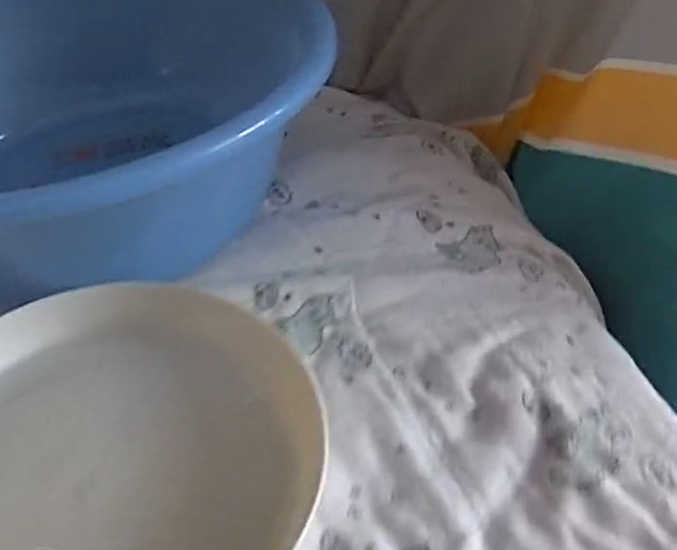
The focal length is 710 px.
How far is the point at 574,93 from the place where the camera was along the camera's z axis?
1.386 feet

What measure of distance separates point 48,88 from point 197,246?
0.208 m

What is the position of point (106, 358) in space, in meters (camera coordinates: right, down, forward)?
(-0.102, 0.035, 0.299)

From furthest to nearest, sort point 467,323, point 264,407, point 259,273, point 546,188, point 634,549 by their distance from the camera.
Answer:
point 546,188 > point 259,273 > point 467,323 > point 264,407 > point 634,549

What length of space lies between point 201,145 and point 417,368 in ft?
0.407

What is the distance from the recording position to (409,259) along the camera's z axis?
34.7 cm

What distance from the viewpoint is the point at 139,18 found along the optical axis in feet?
1.395

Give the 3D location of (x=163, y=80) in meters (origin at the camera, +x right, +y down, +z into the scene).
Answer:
(-0.113, -0.132, 0.452)

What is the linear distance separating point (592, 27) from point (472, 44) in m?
0.086

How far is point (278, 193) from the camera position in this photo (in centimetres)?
39.2

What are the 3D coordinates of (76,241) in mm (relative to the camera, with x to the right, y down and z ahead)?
(-107, -16, 281)

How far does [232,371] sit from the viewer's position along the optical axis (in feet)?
0.945

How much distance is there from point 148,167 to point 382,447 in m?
0.134

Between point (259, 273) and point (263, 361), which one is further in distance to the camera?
point (259, 273)

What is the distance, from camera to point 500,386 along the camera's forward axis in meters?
0.281

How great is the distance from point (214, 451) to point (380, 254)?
0.136 metres

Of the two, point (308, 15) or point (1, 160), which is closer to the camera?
point (308, 15)

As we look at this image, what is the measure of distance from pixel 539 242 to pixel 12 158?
1.072ft

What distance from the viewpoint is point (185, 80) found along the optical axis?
0.448 metres

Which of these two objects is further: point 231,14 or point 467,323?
point 231,14

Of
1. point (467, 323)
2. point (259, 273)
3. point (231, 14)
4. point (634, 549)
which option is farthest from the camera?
point (231, 14)

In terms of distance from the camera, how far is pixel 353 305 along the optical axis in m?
0.322

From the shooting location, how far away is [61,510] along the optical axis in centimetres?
23.8
